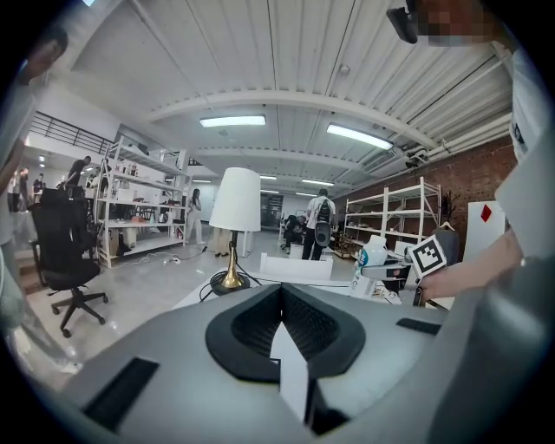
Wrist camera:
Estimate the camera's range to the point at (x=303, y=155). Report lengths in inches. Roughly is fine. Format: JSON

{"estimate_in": 136}

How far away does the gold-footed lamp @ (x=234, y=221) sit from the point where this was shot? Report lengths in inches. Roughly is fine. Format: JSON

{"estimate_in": 13}

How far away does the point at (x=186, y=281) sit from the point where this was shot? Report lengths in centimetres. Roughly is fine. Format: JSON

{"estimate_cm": 155}

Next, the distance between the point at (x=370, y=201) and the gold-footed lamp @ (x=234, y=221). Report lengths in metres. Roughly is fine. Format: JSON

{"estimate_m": 4.35}

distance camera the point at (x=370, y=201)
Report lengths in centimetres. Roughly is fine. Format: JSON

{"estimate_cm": 351}

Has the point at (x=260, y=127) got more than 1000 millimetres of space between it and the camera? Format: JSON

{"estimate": true}

